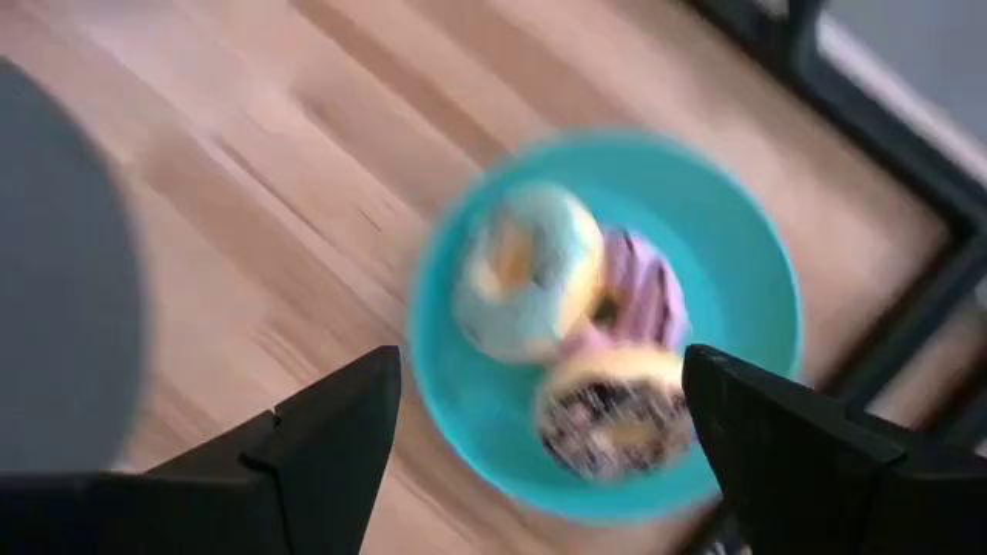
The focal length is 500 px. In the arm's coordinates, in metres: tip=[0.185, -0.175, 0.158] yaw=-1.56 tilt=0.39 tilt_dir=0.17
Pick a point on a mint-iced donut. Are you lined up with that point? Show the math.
Mint-iced donut: pixel (526, 292)
Spot straight below the gripper: (544, 329)
Error right in the image ≈ -0.008 m
Error up in the image ≈ 0.016 m
Image right, in the arm's axes = (cos(yaw), sin(yaw)) = (cos(-1.56), sin(-1.56)) = (0.011, -1.000)
Image up, in the arm's axes = (-sin(yaw), cos(yaw)) = (1.000, 0.011)
Move = error right · image right + error up · image up = -0.008 · (0.011, -1.000) + 0.016 · (1.000, 0.011) = (0.016, 0.008) m
Goal = tip + move = (0.185, -0.175) + (0.016, 0.008) = (0.201, -0.167) m
Length of the move = √(0.016² + 0.008²) = 0.018 m
Lined up (within 0.02 m)? 0.018 < 0.02, so yes
